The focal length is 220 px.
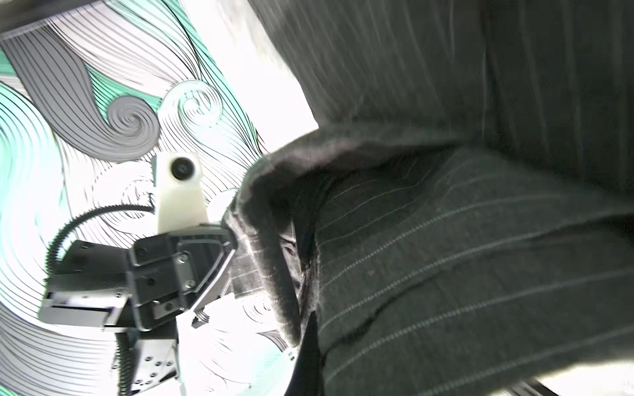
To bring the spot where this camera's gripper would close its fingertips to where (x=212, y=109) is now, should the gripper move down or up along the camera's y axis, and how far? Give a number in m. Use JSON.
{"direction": "up", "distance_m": 0.267}

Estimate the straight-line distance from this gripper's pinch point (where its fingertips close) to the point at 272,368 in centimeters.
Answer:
82.0

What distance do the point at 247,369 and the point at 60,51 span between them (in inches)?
35.90

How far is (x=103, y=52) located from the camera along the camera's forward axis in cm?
49.3

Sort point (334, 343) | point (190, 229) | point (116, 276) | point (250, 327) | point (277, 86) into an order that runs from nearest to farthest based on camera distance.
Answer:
point (334, 343)
point (190, 229)
point (116, 276)
point (277, 86)
point (250, 327)

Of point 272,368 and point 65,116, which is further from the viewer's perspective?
point 272,368

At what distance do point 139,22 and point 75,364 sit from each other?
2.509ft

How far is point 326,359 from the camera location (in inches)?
2.97

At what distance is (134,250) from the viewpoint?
0.180 metres

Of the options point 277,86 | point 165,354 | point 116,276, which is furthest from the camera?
point 277,86

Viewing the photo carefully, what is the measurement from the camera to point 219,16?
0.360 meters

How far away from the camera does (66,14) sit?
1.507ft

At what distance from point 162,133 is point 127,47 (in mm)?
186

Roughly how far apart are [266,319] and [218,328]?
0.145 m

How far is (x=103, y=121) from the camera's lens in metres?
0.507

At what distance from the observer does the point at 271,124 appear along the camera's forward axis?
459 millimetres

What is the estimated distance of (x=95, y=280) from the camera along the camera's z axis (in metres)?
0.209

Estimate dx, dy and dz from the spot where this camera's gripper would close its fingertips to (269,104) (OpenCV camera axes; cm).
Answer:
(-9.6, -20.2, 30.5)

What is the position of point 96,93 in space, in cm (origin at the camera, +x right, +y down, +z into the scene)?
(-50.9, -21.2, 49.6)

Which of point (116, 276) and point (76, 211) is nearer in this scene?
point (116, 276)

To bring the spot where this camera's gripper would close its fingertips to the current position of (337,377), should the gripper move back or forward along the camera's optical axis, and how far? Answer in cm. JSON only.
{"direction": "back", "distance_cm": 3.3}

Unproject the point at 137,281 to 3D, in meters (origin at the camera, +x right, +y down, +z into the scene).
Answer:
(-0.151, 0.066, 0.180)

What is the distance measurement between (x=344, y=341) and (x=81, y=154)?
0.707 metres

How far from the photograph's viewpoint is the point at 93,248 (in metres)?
0.219

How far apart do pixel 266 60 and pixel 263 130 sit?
9.31 inches

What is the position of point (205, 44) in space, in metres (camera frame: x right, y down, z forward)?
(-0.277, -0.330, 0.520)

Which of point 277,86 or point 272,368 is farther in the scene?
point 272,368
